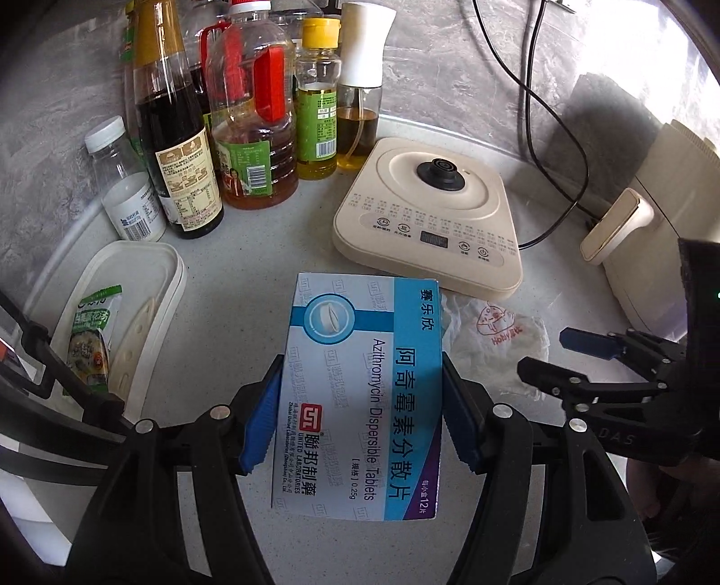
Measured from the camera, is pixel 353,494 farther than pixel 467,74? no
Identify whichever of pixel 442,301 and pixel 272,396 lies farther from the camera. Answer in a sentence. Pixel 442,301 is deeper.
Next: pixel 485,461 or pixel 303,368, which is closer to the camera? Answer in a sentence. I'd say pixel 485,461.
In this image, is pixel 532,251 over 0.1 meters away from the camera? yes
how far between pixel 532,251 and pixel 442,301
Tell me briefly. Close to 0.158 meters.
